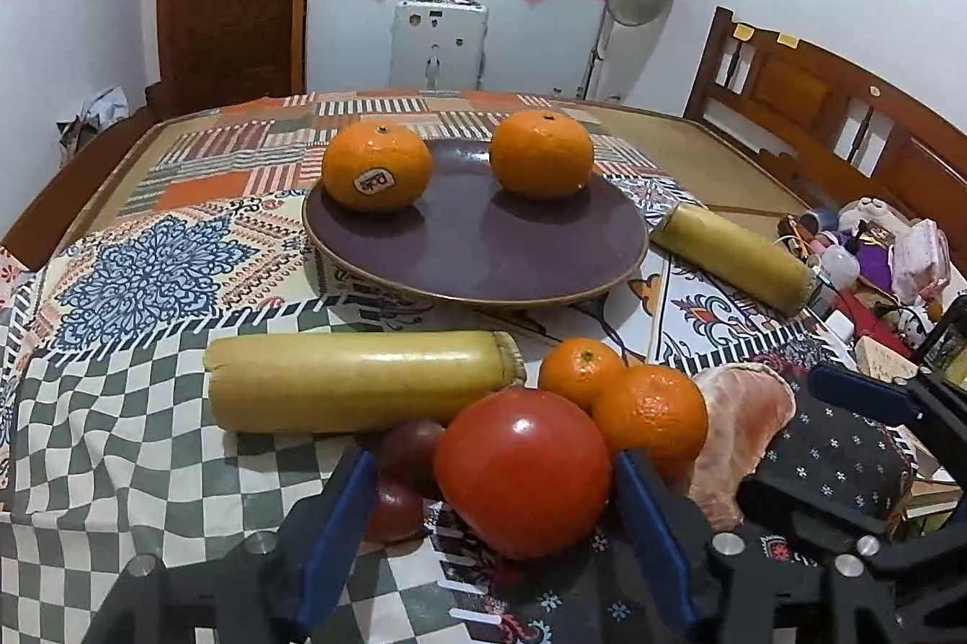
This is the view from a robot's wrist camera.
**Question:** To bring the red tomato at (522, 461) over to the dark purple round plate at (473, 243), does the robot need to move it down or up in the image?
**Answer:** Up

**Question:** Is the dark purple round plate at (473, 243) to the left or right of the yellow cylindrical fruit at (277, 382) in the image?
**Answer:** Right

**Question:** The red tomato at (522, 461) is fixed in place. Closer to the camera or farther from it: which way does the dark purple round plate at (473, 243) have to go to reach it?
**Answer:** Closer

